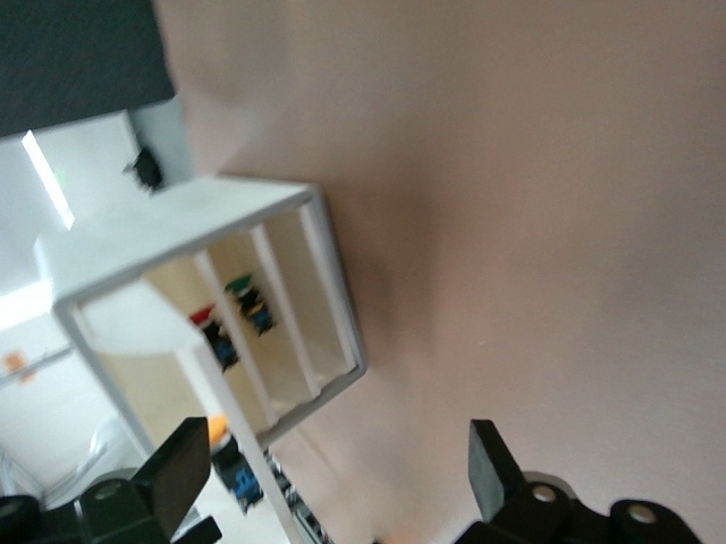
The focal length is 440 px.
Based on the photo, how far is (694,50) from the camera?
20.3 cm

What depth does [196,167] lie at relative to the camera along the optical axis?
845 mm

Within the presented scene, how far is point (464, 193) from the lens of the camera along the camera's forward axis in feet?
1.147

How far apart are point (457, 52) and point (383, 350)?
37.3 cm

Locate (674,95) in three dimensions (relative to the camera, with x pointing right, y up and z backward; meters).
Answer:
(0.153, 0.090, -0.216)

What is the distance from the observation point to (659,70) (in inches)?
8.51

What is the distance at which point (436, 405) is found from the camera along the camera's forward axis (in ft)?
1.740

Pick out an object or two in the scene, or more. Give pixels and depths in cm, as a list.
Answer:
- drawer (329, 295): 56.8 cm

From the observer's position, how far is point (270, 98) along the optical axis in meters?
0.519

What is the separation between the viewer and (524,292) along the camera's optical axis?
0.346m

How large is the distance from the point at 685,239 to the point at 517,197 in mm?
106

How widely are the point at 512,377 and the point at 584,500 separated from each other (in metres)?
0.129

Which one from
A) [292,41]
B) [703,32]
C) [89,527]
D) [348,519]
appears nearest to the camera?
[89,527]

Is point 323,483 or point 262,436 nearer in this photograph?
point 262,436

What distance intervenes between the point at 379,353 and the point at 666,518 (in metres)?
0.497

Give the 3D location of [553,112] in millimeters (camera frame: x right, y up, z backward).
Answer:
(114, 100, -266)

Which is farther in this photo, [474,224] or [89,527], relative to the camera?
[474,224]

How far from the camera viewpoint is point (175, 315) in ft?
1.172
